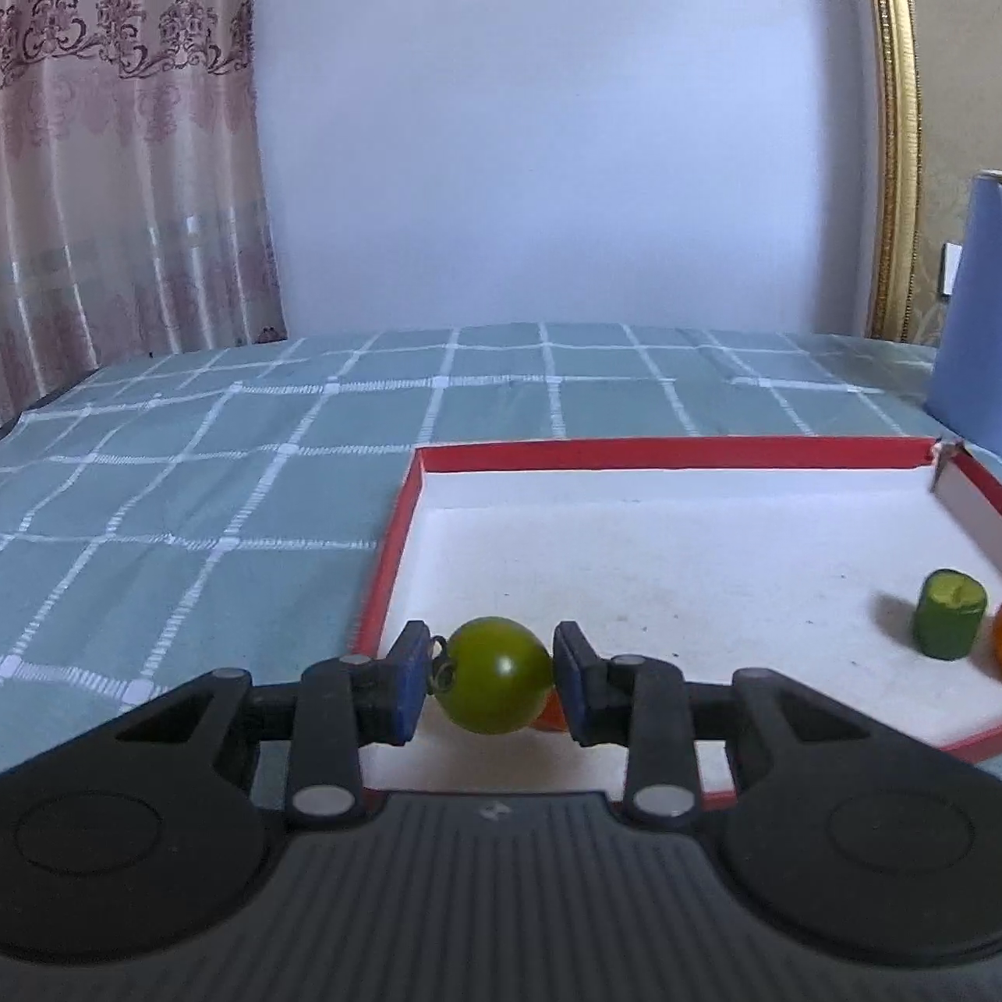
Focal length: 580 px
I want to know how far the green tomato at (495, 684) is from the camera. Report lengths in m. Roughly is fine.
about 0.14m

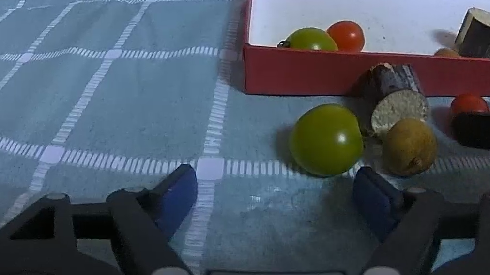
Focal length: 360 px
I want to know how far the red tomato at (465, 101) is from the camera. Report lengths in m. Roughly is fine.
about 0.19m

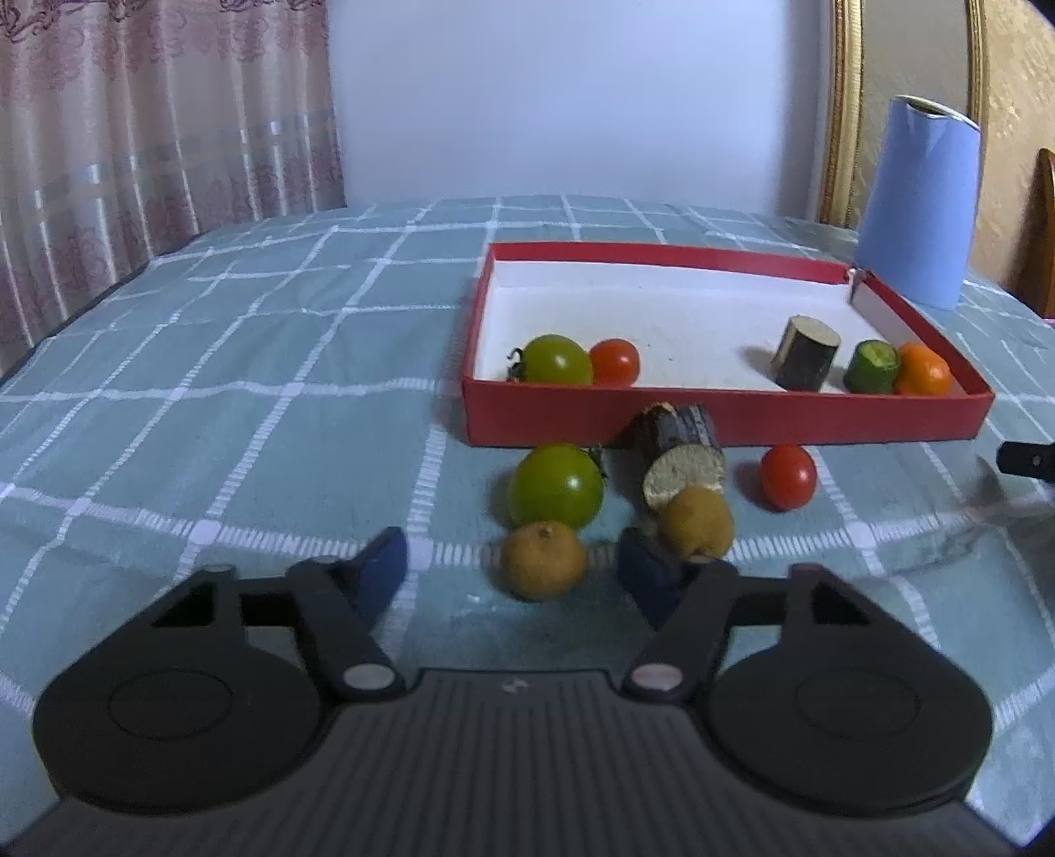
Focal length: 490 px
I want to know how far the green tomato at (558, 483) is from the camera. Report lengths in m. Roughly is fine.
about 0.16m

